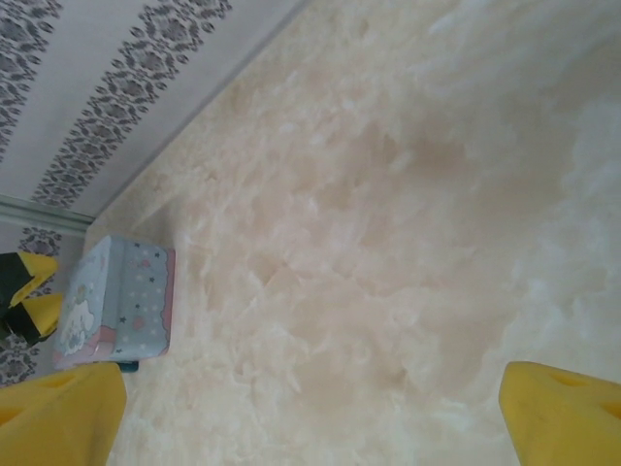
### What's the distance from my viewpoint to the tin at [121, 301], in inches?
About 15.7 inches.

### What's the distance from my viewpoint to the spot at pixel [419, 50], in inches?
About 10.0 inches.

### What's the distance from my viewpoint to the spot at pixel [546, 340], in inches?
About 6.5 inches.

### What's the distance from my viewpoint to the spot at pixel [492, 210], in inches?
About 7.7 inches.

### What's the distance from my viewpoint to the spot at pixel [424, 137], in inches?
About 9.3 inches.

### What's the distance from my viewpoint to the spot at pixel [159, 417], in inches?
About 15.7 inches.

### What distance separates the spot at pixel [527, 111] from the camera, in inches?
About 7.6 inches.

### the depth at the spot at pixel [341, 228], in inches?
About 10.6 inches.

